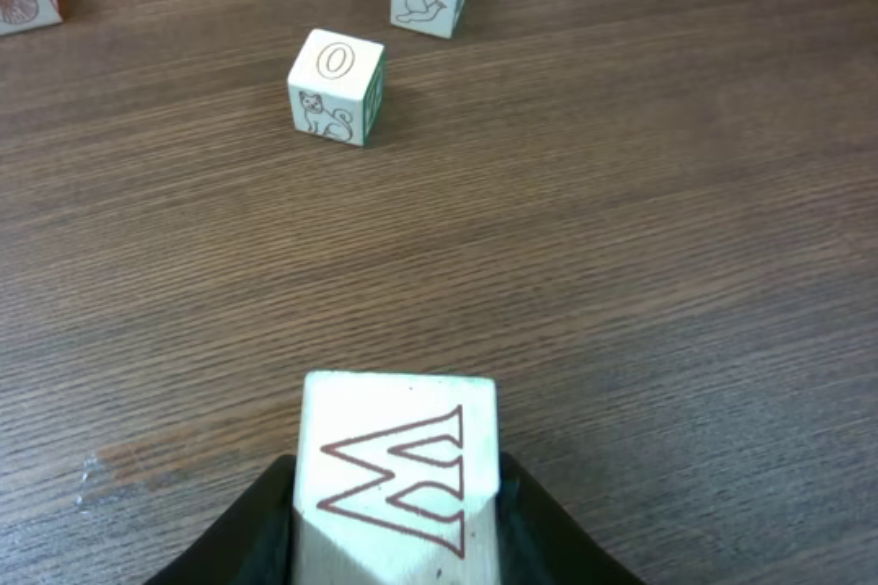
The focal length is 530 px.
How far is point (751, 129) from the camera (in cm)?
24.0
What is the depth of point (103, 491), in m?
0.167
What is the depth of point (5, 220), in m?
0.204
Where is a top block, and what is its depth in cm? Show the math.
Position in the image: (336, 79)
Opposite edges: (324, 135), (347, 37)
Size in pixels = √((347 - 324)² + (135 - 37)²) = 101 px
Actual size ≈ 3.9 cm
Distance = focal length · actual size / size in pixels = 530 · 3.9 / 101 = 20.5 cm
